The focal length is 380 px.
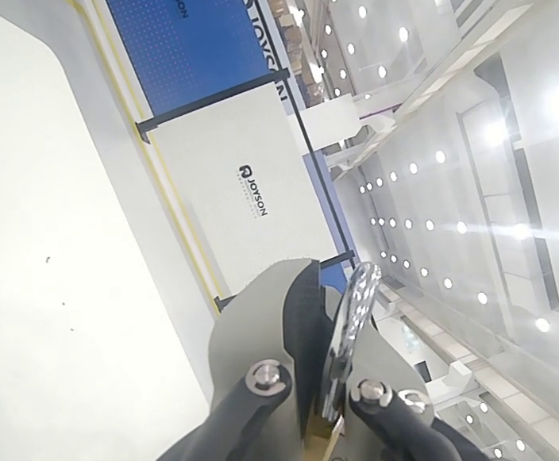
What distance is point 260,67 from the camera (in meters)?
3.002

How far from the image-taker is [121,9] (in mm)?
3060

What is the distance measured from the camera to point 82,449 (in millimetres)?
322

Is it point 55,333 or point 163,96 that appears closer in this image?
point 55,333

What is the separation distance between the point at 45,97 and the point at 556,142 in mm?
7033

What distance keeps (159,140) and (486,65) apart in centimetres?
637.5

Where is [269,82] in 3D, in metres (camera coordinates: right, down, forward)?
(-0.061, -1.060, 2.996)

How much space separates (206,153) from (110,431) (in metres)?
2.849

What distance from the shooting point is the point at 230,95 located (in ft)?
9.928

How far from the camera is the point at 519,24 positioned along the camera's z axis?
5937 mm

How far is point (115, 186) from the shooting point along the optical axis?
2.371m

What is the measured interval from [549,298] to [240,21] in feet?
22.204

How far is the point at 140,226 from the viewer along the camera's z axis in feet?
8.203

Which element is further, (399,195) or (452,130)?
(399,195)

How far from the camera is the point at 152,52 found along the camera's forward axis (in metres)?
3.057

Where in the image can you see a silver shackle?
(356, 320)

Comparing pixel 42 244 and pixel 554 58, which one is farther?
pixel 554 58

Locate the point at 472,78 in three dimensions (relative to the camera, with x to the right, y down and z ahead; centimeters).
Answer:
(359.5, -287.9, 715.7)
